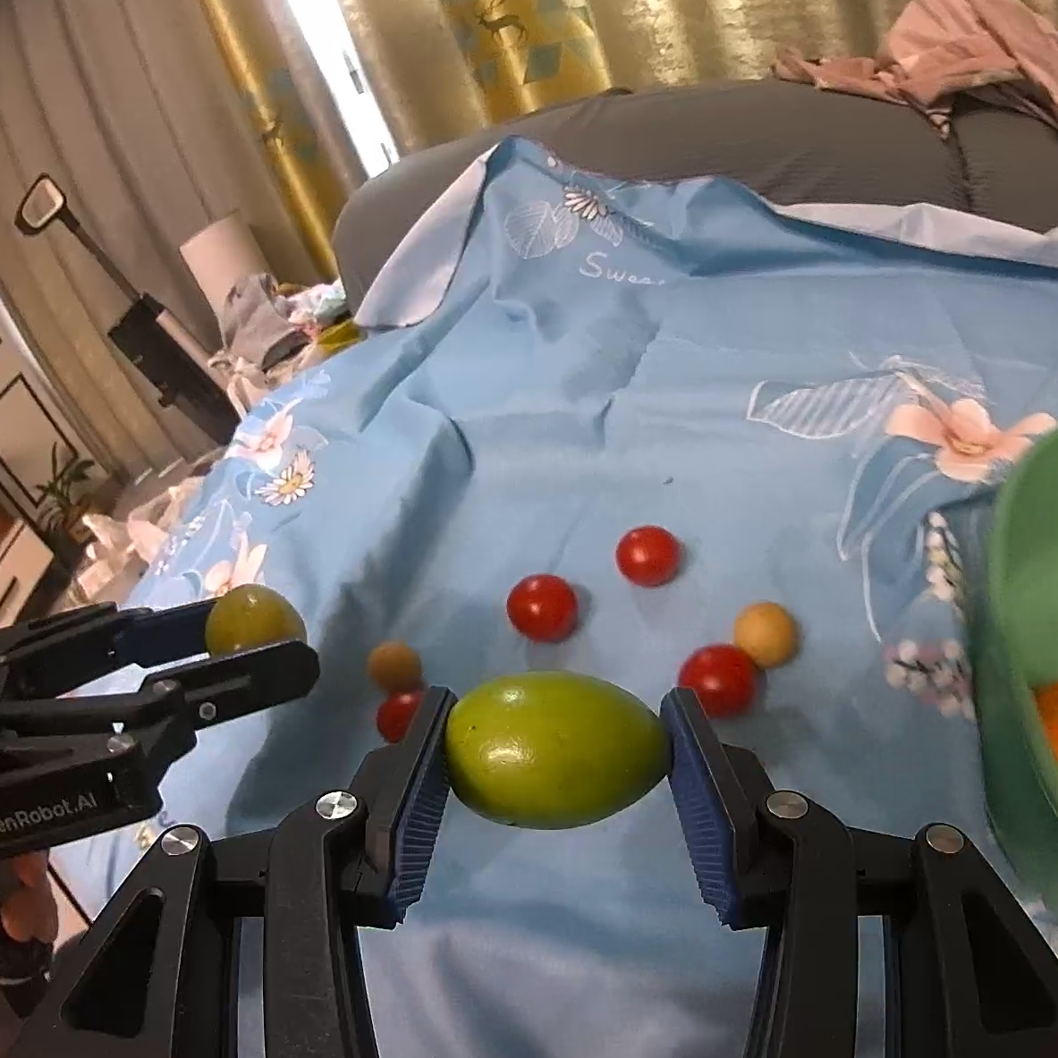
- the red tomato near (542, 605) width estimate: 0.031 m.
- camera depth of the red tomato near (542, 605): 0.237 m.
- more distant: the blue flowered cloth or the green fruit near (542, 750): The blue flowered cloth.
